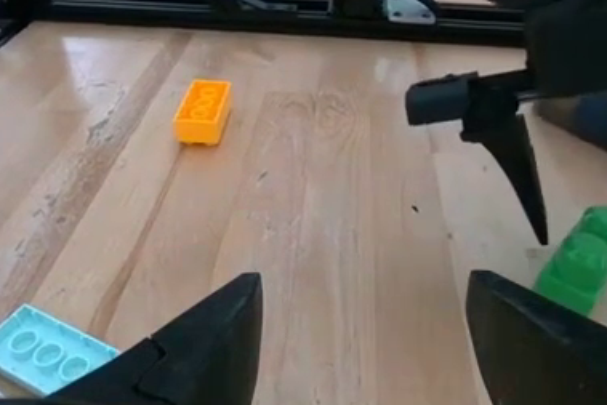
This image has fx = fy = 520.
Q1. Drawing a vertical line through the light-blue block near (x=34, y=349), how many of the orange block near (x=202, y=112) and the light-blue block near (x=34, y=349) lie strictly to its right in the picture: one or none?
A1. one

Q2. If the arm carries something sideways from the light-blue block near (x=34, y=349) to the orange block near (x=202, y=112), which direction does it move across the picture, left or right?
A2. right

Q3. Dragging both straight at the camera, does the light-blue block near (x=34, y=349) reach it before the orange block near (x=202, y=112)?
A3. yes

Q4. Using top-left origin pixel coordinates, which of the orange block near (x=202, y=112) or the light-blue block near (x=34, y=349) has the minimum vertical coordinate?
A4. the orange block

Q5. Treating the image as a 2D array with row 0 at the bottom, is the orange block near (x=202, y=112) in a higher-numbered row than the light-blue block near (x=34, y=349)?
A5. yes

